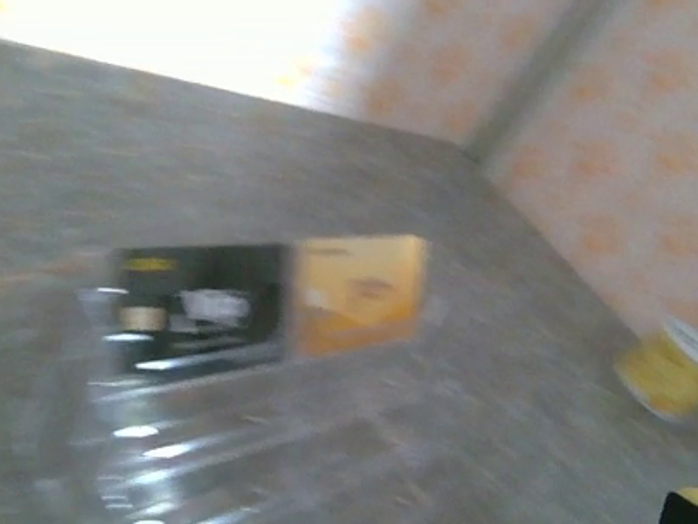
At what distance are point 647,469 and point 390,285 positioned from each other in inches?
12.80

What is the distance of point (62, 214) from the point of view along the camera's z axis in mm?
406

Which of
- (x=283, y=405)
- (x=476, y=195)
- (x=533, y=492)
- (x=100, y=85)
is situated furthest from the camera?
(x=476, y=195)

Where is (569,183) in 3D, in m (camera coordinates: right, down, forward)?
(0.275, -0.098, 0.867)

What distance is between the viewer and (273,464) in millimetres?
348

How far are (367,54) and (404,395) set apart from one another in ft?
1.40

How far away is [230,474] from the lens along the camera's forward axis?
0.33m

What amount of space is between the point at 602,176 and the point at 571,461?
17.44 inches

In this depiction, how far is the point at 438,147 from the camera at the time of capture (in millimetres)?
876

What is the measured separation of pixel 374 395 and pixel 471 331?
15.7 cm

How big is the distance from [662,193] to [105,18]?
614 millimetres

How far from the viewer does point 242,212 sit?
514 mm

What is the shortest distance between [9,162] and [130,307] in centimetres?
23.3

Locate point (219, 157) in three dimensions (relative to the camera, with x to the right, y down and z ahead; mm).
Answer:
(-108, -87, 562)

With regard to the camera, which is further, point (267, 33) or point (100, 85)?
point (267, 33)

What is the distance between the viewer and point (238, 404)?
0.29m

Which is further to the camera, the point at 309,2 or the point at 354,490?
the point at 309,2

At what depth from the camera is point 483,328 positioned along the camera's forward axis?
57.6 cm

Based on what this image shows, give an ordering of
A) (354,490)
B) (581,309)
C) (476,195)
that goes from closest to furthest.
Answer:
(354,490) < (581,309) < (476,195)

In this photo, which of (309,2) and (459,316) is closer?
(459,316)

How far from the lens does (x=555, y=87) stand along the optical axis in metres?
0.88

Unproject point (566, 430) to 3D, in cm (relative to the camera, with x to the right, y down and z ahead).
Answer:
(16.6, 12.9, 52.6)

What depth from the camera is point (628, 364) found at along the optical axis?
64.4cm
